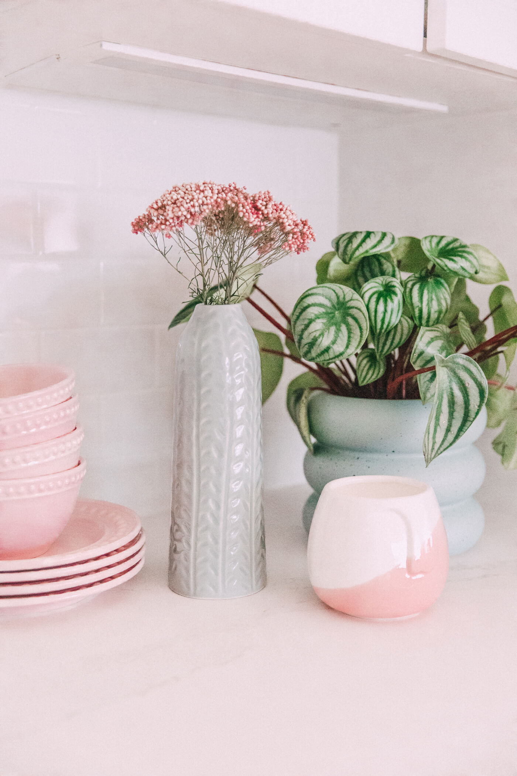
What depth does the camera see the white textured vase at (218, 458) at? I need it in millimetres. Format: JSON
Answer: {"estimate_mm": 933}
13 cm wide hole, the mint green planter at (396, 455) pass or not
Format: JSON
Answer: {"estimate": false}
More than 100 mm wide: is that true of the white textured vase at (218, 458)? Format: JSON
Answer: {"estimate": false}
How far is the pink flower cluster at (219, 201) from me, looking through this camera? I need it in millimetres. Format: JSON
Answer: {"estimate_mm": 904}
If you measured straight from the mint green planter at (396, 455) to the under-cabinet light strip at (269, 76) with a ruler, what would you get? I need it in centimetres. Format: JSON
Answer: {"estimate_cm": 34.6}
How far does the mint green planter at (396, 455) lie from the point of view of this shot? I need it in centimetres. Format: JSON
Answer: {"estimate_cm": 101.6}
